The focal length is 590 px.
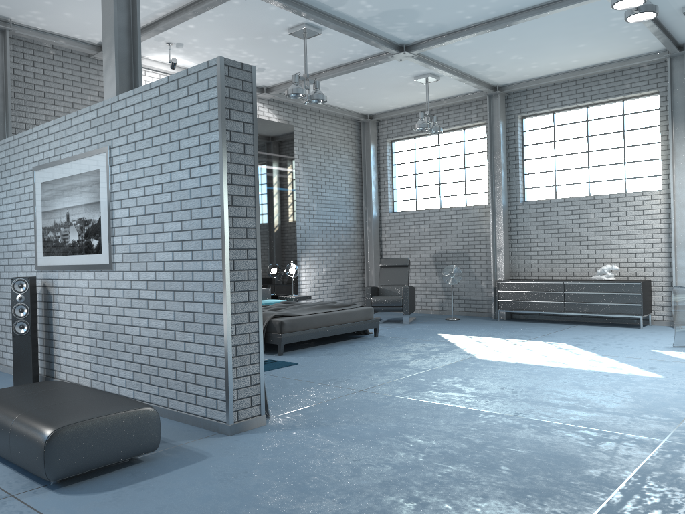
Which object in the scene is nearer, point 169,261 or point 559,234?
point 169,261

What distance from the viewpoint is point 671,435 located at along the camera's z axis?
3675 millimetres

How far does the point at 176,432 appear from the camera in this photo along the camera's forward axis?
4.02 meters

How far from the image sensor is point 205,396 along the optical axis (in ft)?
13.4

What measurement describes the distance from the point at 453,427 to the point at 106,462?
7.05ft

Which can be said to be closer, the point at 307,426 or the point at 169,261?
the point at 307,426

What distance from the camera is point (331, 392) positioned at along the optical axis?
507 centimetres

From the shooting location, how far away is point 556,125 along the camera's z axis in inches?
392

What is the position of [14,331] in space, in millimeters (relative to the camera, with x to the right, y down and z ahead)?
(-2977, 677, 5382)

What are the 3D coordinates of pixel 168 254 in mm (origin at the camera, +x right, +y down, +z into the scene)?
(-1275, -17, 4340)

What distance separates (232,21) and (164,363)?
450 centimetres

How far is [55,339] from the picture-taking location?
5587 millimetres

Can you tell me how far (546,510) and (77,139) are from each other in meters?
4.67

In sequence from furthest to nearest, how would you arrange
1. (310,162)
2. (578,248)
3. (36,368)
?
(310,162) > (578,248) > (36,368)

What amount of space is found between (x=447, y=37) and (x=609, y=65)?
9.96ft

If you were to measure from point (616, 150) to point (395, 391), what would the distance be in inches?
255

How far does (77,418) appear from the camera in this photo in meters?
3.16

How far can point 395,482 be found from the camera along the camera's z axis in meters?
3.04

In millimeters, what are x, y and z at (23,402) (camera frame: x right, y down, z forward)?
(-1885, 860, 3508)

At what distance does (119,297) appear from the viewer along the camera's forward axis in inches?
189

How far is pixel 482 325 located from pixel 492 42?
4.23 meters

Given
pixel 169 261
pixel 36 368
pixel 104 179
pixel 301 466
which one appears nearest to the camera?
pixel 301 466

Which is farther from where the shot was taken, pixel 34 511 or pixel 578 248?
pixel 578 248
